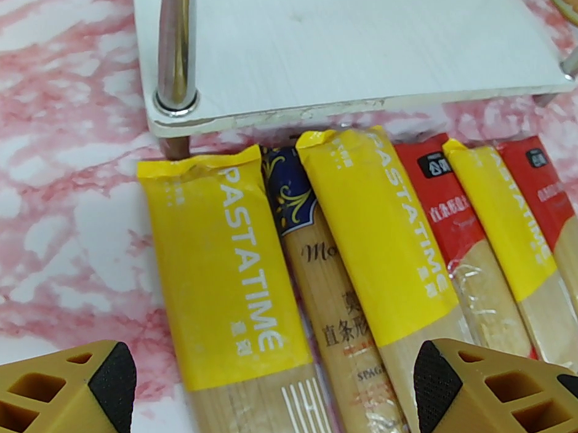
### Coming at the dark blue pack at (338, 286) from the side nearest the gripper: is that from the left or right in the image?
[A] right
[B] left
[B]

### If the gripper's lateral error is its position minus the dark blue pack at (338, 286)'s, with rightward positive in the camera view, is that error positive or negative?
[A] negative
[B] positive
[A]

